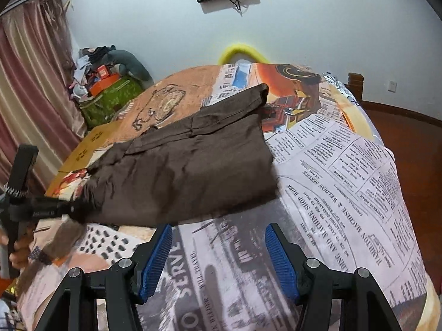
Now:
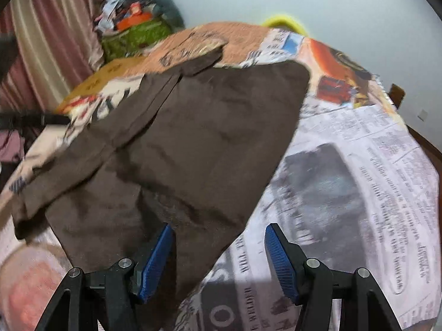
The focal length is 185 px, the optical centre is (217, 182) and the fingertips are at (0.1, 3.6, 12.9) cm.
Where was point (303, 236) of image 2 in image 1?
[242, 255]
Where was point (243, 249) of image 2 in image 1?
[199, 271]
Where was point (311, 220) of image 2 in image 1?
[247, 241]
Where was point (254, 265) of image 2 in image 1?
[208, 282]
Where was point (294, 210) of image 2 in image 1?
[233, 238]
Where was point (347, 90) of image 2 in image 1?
[283, 112]
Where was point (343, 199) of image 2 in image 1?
[272, 219]
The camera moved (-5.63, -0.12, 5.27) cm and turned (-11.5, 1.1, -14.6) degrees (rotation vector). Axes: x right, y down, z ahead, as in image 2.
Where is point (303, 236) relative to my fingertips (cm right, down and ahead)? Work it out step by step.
In image 1: (242, 255)
Lens distortion: too large to triangulate
Estimated depth ≈ 12.0 cm
Right of the camera ≈ 6.3 cm
Down from the camera ≈ 3.9 cm
From the fingertips = (right, down, depth) - fingertips = (6.3, 3.9, 12.0) - (0.1, 3.6, 12.9) = (6.2, 0.3, -0.9) cm
Between the fingers? no
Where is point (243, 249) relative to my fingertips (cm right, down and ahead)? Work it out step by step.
In image 1: (199, 271)
Lens distortion: too large to triangulate
Estimated depth ≈ 12.5 cm
Right of the camera ≈ 1.8 cm
Down from the camera ≈ 4.8 cm
From the fingertips = (right, down, depth) - fingertips = (1.8, 4.8, 12.5) - (0.1, 3.6, 12.9) = (1.7, 1.2, -0.4) cm
Between the fingers? yes
